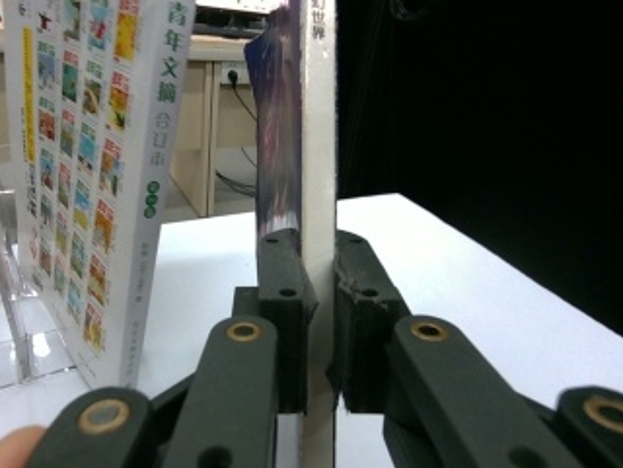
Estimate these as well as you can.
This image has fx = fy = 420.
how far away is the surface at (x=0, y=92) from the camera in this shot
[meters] 1.228 meters
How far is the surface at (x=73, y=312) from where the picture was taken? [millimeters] 286 millimeters
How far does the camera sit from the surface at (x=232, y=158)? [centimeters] 251.7 centimeters
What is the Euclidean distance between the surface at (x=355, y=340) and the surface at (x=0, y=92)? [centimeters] 157.5 centimeters
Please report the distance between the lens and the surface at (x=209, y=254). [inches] 17.7 inches
